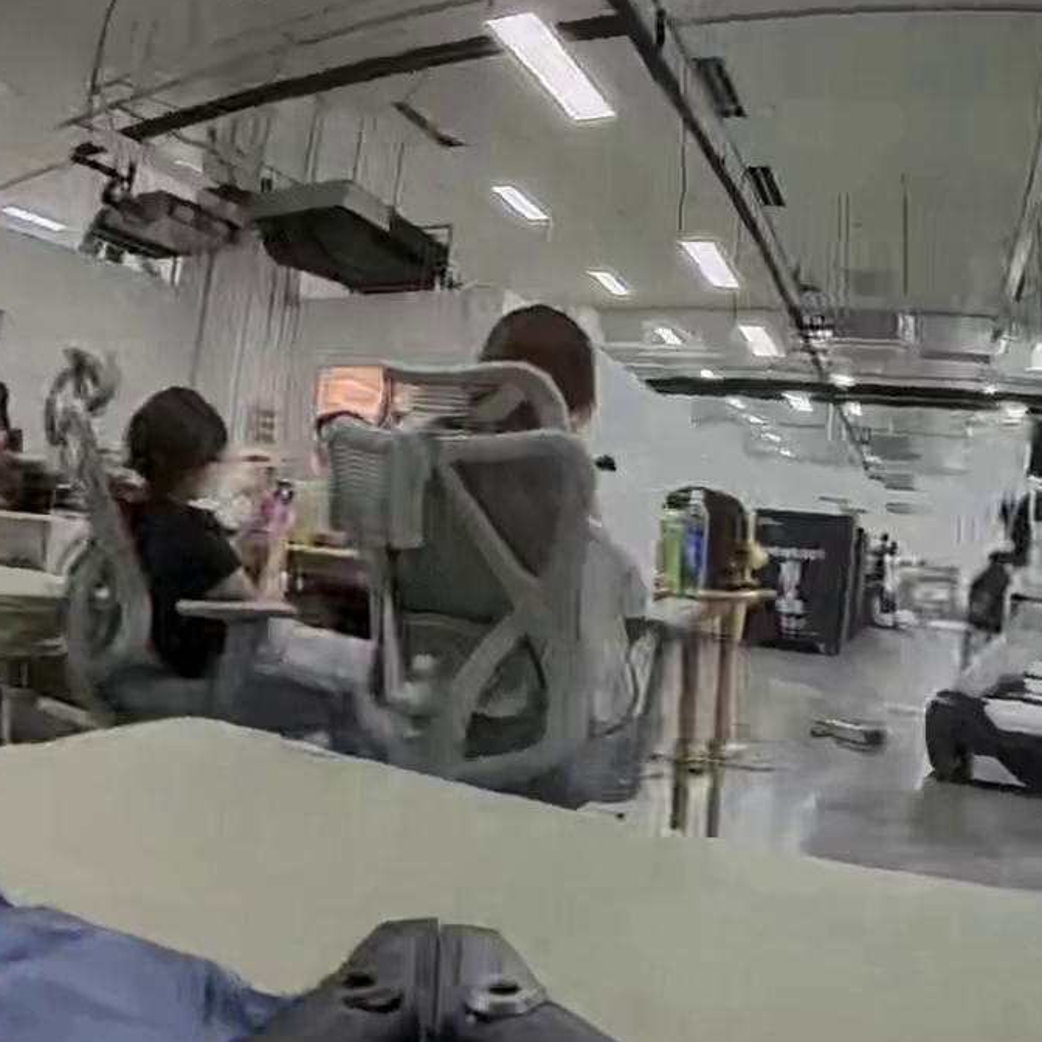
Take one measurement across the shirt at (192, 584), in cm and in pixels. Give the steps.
Actual size: about 36.3 cm
Edges: (178, 502), (208, 671)
Apparent size = sqrt((208 - 178)^2 + (671 - 502)^2) = 172 px
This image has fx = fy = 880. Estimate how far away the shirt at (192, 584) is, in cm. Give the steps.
Depth = focal length * actual size / apparent size = 880 * 36.3 / 172 = 185.7 cm
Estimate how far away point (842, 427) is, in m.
7.18
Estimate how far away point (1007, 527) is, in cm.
327.6
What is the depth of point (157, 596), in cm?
178.1
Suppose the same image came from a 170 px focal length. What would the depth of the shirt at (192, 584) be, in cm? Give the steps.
Depth = focal length * actual size / apparent size = 170 * 36.3 / 172 = 35.9 cm
